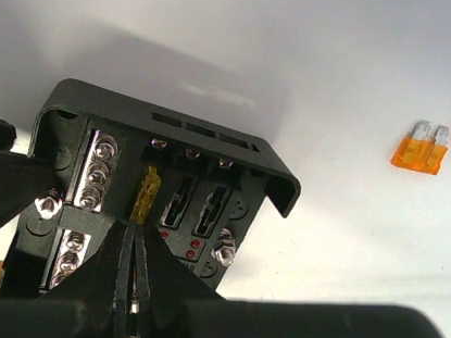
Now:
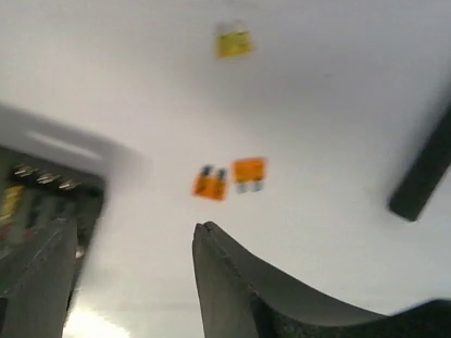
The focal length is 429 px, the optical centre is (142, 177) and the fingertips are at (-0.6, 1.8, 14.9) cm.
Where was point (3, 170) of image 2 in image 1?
[129, 140]
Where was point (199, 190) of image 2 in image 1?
[402, 157]
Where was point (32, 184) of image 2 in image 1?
[175, 161]
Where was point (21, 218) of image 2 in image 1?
[157, 212]
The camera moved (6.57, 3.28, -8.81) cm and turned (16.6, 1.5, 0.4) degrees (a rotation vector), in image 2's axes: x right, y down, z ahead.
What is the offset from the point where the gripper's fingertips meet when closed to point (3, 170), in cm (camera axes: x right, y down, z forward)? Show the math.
In image 1: (129, 140)
Lens distortion: small
Corrected for the turn = (129, 140) rotated by (-16.6, -1.5, -0.4) degrees = (118, 266)
Disparity in x = 118 − 3 = 115 px
Pixels from centre = 118 − 142 = -24 px
Depth = (focal length × move right − pixels from centre × move ahead) / disparity = (429 × 6.57 − (-24) × (-8.81)) / 115 = (2818.53 − 211.44) / 115 = 2607.09 / 115 = 22.7 cm
Right of the camera = (x − centre x) × depth / focal length = (3 − 142) × 22.7 / 429 = -7.4 cm
Down from the camera = (y − centre y) × depth / focal length = (170 − 177) × 22.7 / 429 = -0.4 cm
From the fingertips = (right, down, depth) − fingertips = (-7.4, -0.4, 22.7) − (-0.6, 1.8, 14.9) = (-6.8, -2.2, 7.8) cm
Is that point where the fingertips would close? no
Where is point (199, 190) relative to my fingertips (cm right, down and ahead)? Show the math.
In image 1: (402, 157)
Lens distortion: small
Corrected for the turn = (402, 157) rotated by (-16.6, -1.5, -0.4) degrees = (394, 281)
Disparity in x = 394 − 199 = 195 px
Pixels from centre = 394 − 142 = 252 px
Depth = (focal length × move right − pixels from centre × move ahead) / disparity = (429 × 6.57 − 252 × (-8.81)) / 195 = (2818.53 − (-2220.12)) / 195 = 5038.65 / 195 = 25.8 cm
Right of the camera = (x − centre x) × depth / focal length = (199 − 142) × 25.8 / 429 = 3.4 cm
Down from the camera = (y − centre y) × depth / focal length = (190 − 177) × 25.8 / 429 = 0.8 cm
From the fingertips = (right, down, depth) − fingertips = (3.4, 0.8, 25.8) − (-0.6, 1.8, 14.9) = (4.0, -1.0, 10.9) cm
Is that point where the fingertips would close? no
